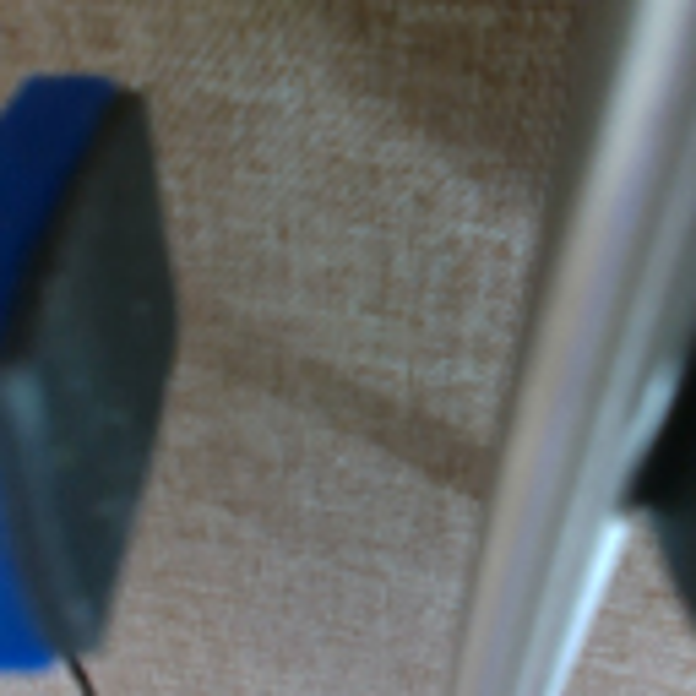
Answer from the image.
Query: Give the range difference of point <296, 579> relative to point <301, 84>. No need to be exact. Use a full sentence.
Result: In this image, point <296, 579> is behind point <301, 84> by roughly 2 in.
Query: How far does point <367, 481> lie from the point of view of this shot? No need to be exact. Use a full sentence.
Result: Judging by eye, point <367, 481> is 5 in from the camera.
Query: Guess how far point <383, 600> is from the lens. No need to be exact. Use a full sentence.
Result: The camera depth at point <383, 600> is 5 in.
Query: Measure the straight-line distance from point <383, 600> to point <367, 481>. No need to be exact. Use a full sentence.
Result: Taking depth into account, point <383, 600> and point <367, 481> are 1 in apart.
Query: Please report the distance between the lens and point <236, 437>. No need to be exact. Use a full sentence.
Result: Point <236, 437> lies at roughly 5 in from the camera.
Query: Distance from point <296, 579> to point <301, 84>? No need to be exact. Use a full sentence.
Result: The Euclidean distance from point <301, 84> to point <296, 579> measures 3 in.
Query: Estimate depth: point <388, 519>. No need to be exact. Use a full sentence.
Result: In camera coordinates, point <388, 519> has a depth of 5 in.
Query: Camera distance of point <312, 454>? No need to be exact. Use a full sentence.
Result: The camera depth at point <312, 454> is 5 in.
